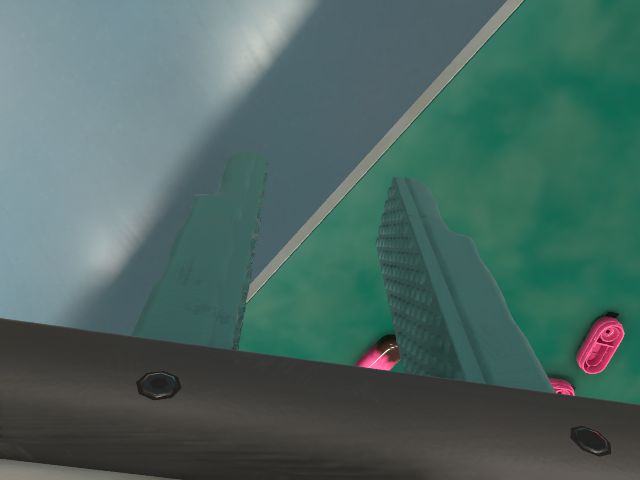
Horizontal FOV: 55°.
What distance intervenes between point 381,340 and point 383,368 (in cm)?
1.8

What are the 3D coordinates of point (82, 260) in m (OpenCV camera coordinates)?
(-0.473, 0.041, 1.221)

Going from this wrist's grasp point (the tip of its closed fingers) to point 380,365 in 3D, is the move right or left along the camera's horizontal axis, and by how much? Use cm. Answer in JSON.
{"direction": "right", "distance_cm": 3.8}

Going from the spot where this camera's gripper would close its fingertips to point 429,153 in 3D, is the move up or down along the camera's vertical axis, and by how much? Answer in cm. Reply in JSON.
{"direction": "up", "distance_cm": 3.8}

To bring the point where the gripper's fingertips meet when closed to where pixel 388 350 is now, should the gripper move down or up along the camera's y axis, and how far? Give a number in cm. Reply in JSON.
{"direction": "down", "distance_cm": 8.2}

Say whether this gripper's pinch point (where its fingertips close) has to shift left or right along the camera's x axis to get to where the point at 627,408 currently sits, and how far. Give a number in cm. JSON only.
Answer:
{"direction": "right", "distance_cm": 3.9}

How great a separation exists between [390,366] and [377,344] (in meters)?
0.02

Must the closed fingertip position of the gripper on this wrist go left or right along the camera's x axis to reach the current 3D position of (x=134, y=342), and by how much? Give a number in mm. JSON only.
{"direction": "left", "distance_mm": 23}

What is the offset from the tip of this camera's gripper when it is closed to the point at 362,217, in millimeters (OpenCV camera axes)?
(24, -2, 181)

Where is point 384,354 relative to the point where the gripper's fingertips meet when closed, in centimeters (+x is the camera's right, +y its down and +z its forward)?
(4.0, 8.5, 21.0)

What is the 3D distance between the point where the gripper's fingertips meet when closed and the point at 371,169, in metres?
0.17

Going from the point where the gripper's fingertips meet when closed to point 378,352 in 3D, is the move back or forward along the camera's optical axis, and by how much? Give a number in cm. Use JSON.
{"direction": "forward", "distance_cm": 21.1}

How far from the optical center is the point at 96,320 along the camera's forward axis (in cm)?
128.2

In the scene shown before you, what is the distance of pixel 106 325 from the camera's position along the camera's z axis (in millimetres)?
1288

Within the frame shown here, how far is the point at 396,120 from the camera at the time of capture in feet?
3.62

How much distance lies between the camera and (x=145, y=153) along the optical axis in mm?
1126

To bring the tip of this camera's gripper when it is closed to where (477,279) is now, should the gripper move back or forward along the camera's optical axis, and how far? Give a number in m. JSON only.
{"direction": "back", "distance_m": 0.057}

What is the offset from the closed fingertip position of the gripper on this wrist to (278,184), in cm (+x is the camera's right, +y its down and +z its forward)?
(-7.9, -9.3, 96.9)

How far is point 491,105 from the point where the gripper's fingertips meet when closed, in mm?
189

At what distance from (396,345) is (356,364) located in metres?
0.03
